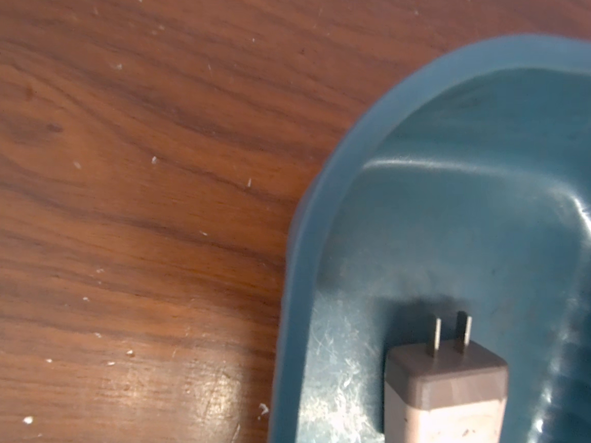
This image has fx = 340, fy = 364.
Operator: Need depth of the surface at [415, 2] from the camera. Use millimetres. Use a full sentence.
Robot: In this image, the depth of the surface at [415, 2] is roughly 129 mm.
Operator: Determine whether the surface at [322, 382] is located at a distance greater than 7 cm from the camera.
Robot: Yes
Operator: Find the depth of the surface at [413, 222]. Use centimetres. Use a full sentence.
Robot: Measured from the camera, the surface at [413, 222] is 13.9 cm away.
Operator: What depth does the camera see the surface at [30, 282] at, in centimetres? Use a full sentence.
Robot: Relative to the camera, the surface at [30, 282] sits at a depth of 11.3 cm.
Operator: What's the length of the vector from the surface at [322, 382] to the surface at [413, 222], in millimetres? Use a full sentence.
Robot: The surface at [413, 222] lies at a distance from the surface at [322, 382] of about 71 mm.
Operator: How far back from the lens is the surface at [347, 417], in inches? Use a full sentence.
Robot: The surface at [347, 417] has a depth from the camera of 5.7 in.
